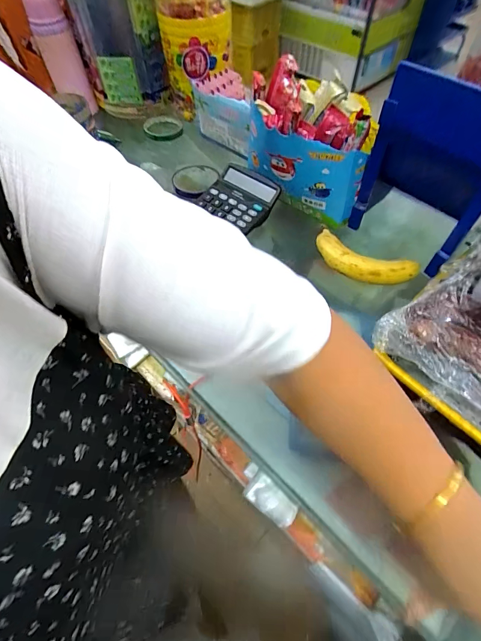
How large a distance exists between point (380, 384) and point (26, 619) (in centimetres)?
24.0

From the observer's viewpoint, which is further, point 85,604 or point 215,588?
point 215,588

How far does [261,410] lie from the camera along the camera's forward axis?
1.897ft

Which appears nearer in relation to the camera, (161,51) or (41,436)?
(41,436)

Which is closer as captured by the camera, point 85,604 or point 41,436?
point 41,436

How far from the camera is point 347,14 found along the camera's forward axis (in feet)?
7.14

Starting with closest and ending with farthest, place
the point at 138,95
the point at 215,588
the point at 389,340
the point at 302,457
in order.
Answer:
the point at 389,340 → the point at 302,457 → the point at 138,95 → the point at 215,588

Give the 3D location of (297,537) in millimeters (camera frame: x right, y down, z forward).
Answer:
(102, 389, 615)

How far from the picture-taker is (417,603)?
0.30 m

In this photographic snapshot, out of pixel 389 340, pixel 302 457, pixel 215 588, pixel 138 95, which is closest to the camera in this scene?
pixel 389 340

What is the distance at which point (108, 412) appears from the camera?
0.23 meters

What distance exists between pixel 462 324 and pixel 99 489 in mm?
371

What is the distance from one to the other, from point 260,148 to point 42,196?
1.538ft

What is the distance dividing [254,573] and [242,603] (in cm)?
8.8

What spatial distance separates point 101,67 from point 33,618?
85.5 centimetres

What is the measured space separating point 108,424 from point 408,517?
20.5cm

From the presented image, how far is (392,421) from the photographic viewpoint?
0.22 meters

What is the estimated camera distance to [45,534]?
7.30 inches

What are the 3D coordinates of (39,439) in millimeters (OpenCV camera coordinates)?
(-104, 62, 177)

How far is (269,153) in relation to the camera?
0.54m

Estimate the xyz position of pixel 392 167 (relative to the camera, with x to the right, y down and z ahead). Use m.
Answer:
(0.216, -0.217, 0.486)

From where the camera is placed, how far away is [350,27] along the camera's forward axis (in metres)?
2.20

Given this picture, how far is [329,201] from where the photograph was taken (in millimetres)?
537
